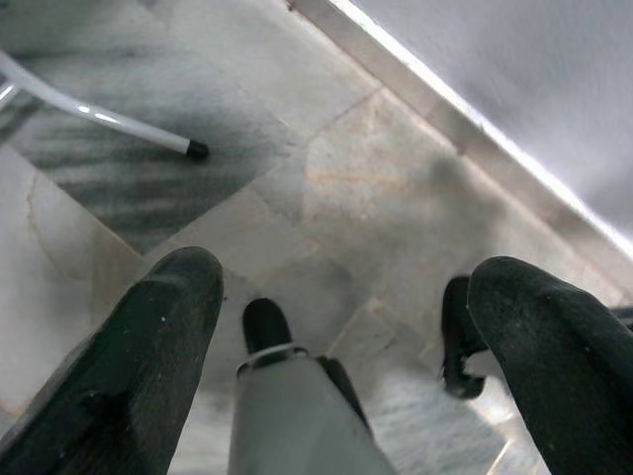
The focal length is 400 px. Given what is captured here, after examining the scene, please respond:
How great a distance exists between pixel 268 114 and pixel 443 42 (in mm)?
289

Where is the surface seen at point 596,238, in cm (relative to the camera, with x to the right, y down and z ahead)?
(45.4, 0.5, 65.7)

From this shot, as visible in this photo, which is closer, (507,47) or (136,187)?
(507,47)

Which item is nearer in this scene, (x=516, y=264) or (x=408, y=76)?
(x=516, y=264)

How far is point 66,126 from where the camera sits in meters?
0.629

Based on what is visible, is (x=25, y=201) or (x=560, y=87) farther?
(x=25, y=201)

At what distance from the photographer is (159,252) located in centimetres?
62.2

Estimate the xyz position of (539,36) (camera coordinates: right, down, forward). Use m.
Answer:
(0.239, -0.219, 0.436)

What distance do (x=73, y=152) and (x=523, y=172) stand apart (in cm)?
70.7

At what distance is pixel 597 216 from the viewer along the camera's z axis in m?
0.617

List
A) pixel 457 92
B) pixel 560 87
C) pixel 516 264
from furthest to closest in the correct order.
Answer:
1. pixel 457 92
2. pixel 560 87
3. pixel 516 264

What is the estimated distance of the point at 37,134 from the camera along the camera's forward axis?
62.3cm

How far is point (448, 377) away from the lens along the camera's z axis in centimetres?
64.9

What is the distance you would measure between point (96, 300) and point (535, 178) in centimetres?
69.9

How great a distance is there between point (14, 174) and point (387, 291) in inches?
24.29

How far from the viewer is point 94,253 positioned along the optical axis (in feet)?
2.001

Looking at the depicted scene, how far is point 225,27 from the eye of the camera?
687 millimetres

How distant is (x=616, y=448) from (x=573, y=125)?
1.811 feet

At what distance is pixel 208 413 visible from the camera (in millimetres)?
583

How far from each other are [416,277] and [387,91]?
1.055 feet

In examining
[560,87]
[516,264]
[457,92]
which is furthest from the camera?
[457,92]

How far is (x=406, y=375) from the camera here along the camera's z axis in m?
0.657

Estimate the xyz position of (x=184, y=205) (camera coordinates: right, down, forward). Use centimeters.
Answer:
(-21.6, -4.9, 63.2)
